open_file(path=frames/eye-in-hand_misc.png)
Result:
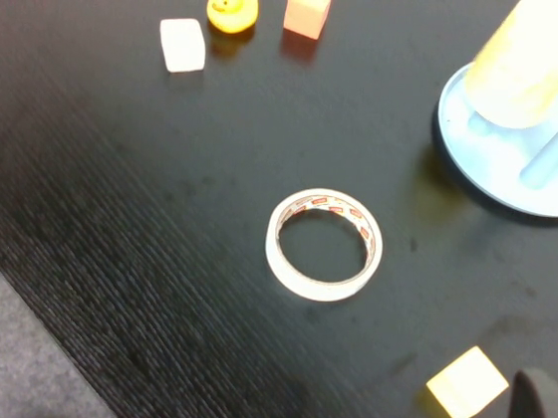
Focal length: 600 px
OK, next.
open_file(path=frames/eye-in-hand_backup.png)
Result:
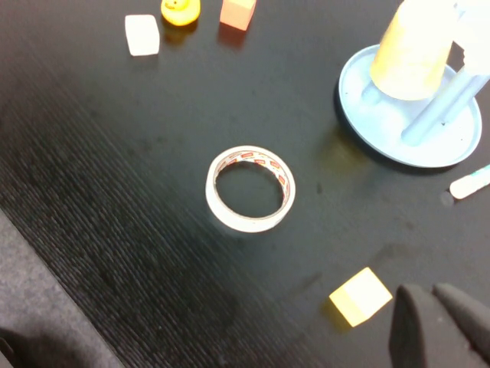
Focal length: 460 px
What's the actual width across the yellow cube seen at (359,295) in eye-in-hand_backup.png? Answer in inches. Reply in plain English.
The physical width of the yellow cube seen at (359,295) in eye-in-hand_backup.png comes out to 2 inches.

